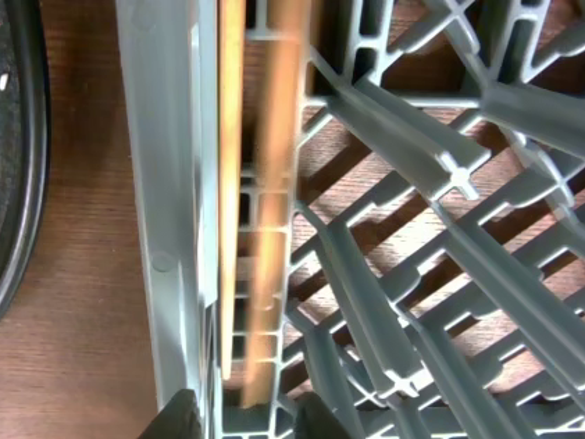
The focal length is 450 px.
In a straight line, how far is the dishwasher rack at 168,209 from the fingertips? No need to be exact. About 0.05m
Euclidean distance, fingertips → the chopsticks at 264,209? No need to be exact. About 0.09m
